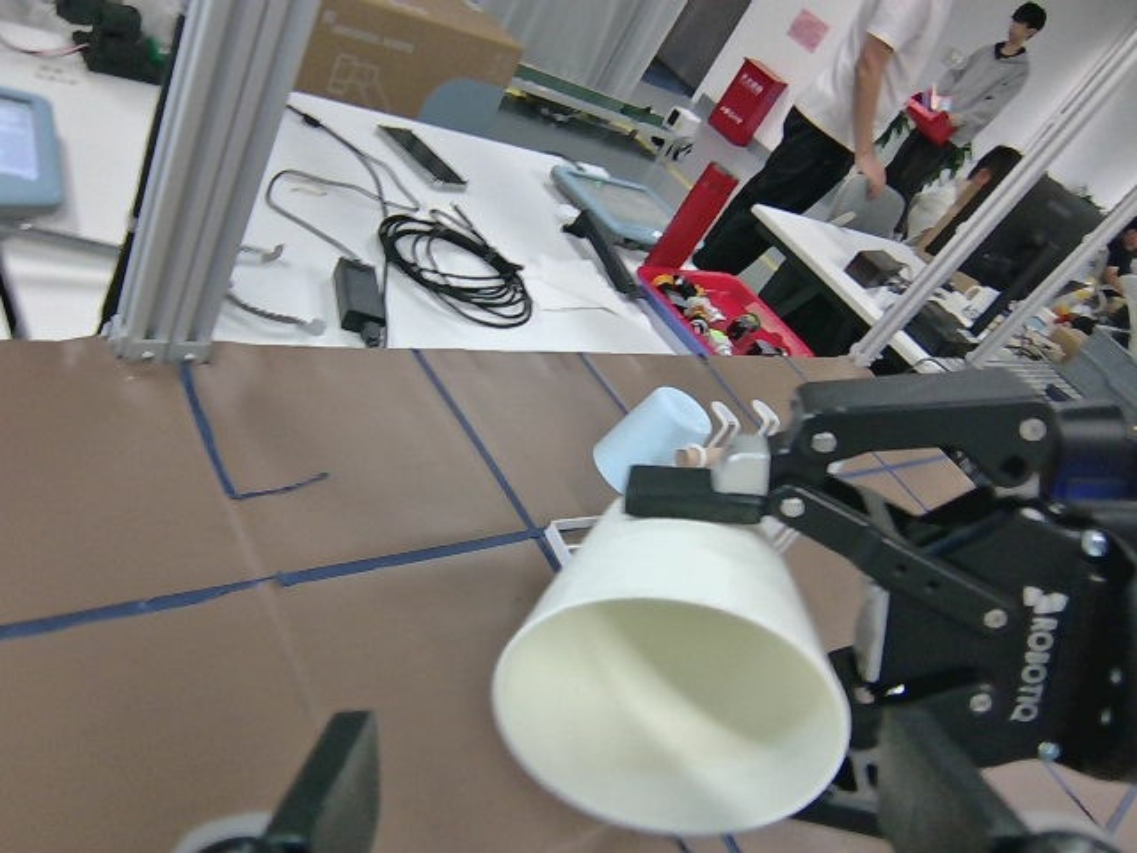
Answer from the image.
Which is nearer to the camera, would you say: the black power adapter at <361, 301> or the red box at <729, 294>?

black power adapter

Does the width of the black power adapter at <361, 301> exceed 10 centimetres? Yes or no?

no

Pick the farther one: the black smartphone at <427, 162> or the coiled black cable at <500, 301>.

black smartphone

